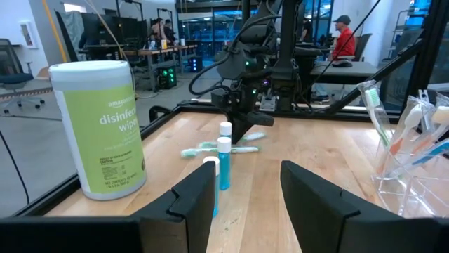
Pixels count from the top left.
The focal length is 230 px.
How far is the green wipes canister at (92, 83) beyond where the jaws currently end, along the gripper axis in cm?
about 21.6 centimeters
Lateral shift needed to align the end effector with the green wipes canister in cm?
left: 19.5 centimeters
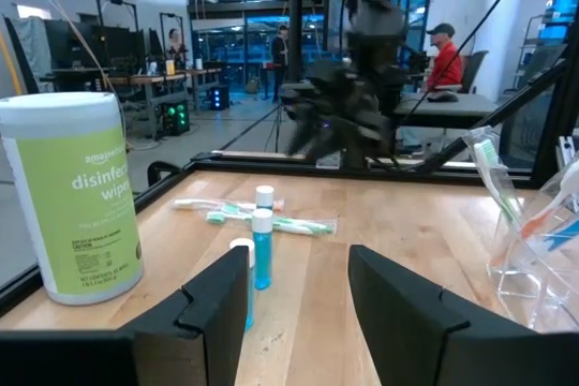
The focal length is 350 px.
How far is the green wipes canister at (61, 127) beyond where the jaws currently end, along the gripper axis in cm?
about 21.7 centimeters
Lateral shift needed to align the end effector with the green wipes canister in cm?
left: 19.5 centimeters
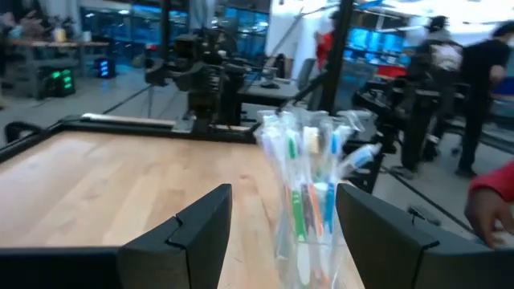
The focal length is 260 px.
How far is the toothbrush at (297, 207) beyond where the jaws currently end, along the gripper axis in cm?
about 15.6 centimeters
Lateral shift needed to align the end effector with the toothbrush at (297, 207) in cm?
right: 3.3 centimeters
